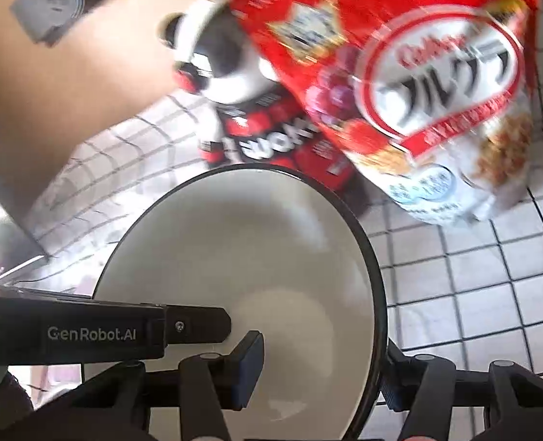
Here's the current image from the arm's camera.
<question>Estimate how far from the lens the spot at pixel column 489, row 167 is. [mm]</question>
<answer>approximately 239 mm</answer>
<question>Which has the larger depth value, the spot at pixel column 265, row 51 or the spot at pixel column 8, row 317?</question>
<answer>the spot at pixel column 265, row 51</answer>
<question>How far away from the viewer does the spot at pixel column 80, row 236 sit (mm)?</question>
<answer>approximately 531 mm</answer>
